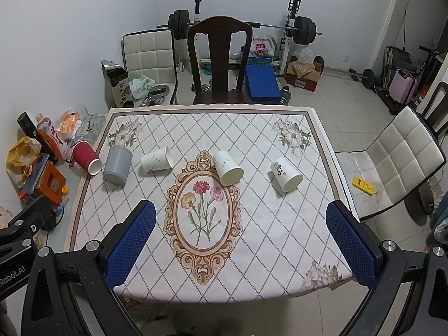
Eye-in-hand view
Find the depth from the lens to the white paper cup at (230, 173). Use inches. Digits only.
21.7
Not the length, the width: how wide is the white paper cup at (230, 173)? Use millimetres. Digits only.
57
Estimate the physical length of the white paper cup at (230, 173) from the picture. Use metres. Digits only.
0.103
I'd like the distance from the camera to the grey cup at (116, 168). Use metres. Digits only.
0.510
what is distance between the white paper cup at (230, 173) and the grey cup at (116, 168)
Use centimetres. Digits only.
33.5
